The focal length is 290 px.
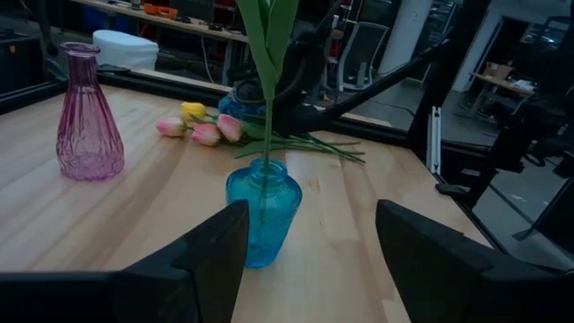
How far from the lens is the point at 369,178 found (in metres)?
0.50

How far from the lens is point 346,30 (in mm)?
2912

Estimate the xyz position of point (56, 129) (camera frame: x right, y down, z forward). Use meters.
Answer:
(-0.342, -0.051, 0.422)

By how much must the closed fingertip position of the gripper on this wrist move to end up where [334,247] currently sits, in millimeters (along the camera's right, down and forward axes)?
(41, 75, 220)

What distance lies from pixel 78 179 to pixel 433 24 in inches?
220.79

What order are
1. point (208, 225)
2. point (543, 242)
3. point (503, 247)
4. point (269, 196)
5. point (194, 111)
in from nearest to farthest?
point (208, 225) < point (269, 196) < point (503, 247) < point (194, 111) < point (543, 242)

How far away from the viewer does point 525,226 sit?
2.17 meters

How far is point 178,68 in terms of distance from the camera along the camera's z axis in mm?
3252

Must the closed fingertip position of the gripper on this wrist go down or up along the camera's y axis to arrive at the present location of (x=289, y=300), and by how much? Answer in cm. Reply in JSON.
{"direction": "down", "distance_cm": 10.2}

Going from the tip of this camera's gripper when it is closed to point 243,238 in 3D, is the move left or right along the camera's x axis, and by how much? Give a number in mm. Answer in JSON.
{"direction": "left", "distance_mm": 25}

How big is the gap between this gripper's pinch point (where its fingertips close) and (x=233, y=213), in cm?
3.3

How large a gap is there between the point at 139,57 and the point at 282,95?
223.8 centimetres

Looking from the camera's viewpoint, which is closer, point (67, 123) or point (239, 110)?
point (67, 123)

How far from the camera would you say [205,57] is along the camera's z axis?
3004 millimetres

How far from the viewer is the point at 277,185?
0.26 metres

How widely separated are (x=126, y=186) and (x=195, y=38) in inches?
124.71

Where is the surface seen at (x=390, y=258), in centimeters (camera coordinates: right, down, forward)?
(3.3, 3.1, 9.5)

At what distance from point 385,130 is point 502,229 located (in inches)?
77.28

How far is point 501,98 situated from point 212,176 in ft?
18.19

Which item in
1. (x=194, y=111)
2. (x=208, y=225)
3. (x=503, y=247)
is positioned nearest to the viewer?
(x=208, y=225)

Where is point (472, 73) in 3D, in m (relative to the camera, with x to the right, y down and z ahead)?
(3.061, -1.520, 4.803)

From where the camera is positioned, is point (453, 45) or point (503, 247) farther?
point (453, 45)

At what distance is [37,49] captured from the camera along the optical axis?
2015mm

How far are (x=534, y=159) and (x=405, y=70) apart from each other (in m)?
0.41

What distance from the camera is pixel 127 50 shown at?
2.13m

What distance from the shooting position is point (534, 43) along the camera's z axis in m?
4.39
